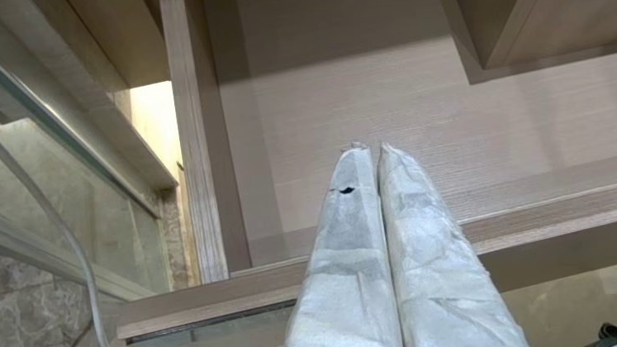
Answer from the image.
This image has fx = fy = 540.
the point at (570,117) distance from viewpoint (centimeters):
47
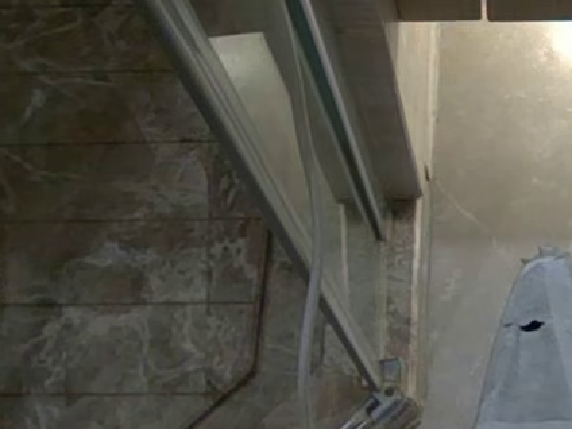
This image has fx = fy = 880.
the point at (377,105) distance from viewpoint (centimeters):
60
